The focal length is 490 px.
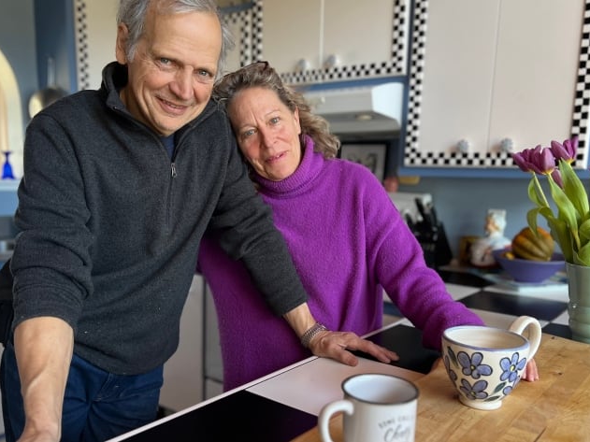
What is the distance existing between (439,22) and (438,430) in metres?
1.54

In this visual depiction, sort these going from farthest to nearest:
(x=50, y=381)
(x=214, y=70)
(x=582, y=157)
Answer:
(x=582, y=157)
(x=214, y=70)
(x=50, y=381)

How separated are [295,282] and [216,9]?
0.52 m

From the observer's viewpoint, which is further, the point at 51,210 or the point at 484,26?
the point at 484,26

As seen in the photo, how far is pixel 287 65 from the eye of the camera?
82.7 inches

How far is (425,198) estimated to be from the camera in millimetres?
2067

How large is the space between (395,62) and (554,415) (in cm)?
147

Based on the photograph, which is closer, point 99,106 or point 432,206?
point 99,106

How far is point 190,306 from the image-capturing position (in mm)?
2090

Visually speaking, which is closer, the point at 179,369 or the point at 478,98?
the point at 478,98

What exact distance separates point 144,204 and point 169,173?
0.07m

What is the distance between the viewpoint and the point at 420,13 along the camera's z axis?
5.75ft

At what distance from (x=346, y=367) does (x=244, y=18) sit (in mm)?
1809

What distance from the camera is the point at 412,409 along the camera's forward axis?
1.51ft

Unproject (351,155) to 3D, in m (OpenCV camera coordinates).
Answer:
(0.27, -0.31, 2.34)

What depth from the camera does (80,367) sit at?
2.91 ft

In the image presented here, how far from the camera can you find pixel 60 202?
0.73m

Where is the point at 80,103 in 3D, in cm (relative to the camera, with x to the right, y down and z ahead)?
(-36, -20, 83)

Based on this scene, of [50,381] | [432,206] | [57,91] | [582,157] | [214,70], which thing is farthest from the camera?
[57,91]

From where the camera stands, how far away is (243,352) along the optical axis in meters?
1.06

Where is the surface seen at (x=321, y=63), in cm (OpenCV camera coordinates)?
(11, -65, 200)

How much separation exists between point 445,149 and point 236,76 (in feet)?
3.33

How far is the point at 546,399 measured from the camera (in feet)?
2.10
